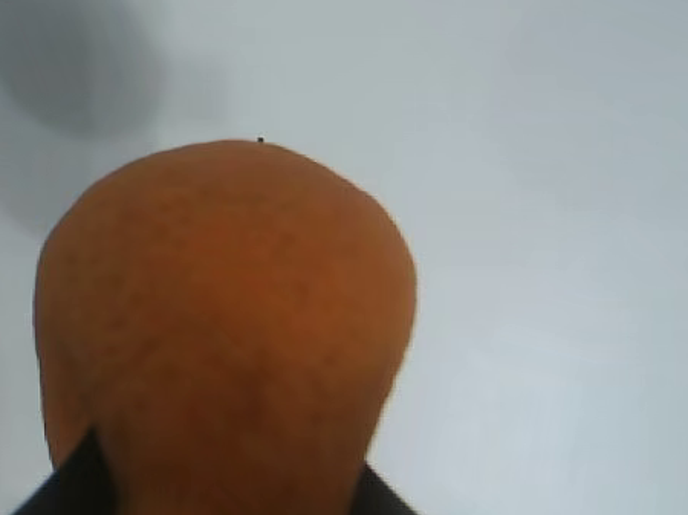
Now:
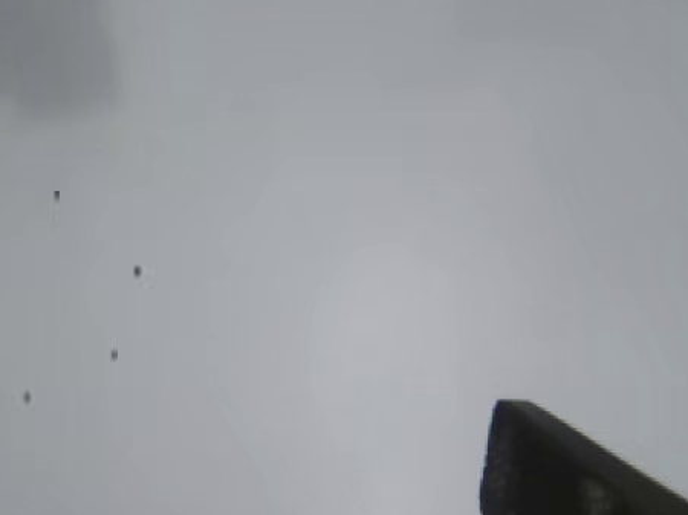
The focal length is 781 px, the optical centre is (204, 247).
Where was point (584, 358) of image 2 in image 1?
out of view
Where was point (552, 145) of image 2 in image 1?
out of view
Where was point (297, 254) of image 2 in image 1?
[520, 250]
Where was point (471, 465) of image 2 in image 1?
out of view
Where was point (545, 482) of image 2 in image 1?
on the gripper
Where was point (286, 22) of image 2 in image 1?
out of view
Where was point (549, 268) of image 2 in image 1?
out of view
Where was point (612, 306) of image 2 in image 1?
out of view
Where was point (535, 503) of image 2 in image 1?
on the gripper
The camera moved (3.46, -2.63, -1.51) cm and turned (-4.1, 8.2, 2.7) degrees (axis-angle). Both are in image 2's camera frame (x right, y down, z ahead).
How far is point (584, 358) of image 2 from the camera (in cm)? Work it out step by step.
In image 1: out of view, so can't triangulate
Depth by eye: about 32.7 cm
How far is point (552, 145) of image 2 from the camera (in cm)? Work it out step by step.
In image 1: out of view, so can't triangulate
Depth by eye: about 30.6 cm
